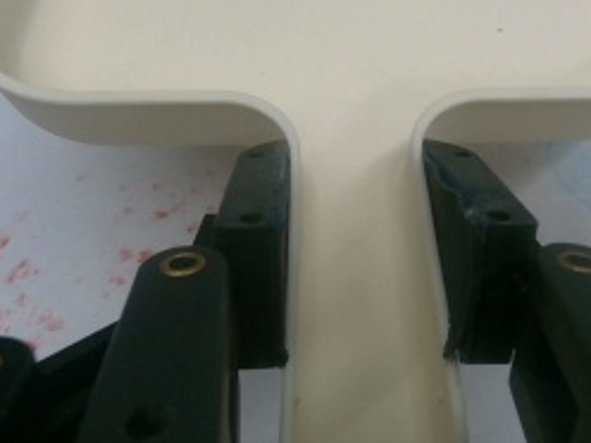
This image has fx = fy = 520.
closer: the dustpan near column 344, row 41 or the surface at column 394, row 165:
The surface at column 394, row 165
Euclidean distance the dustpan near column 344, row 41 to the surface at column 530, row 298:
8.9 centimeters
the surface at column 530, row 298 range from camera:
7.3 centimeters
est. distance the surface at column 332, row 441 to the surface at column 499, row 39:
10.6 centimeters
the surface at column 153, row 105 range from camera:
10.0 centimeters
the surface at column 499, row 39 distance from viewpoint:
13.1 centimeters
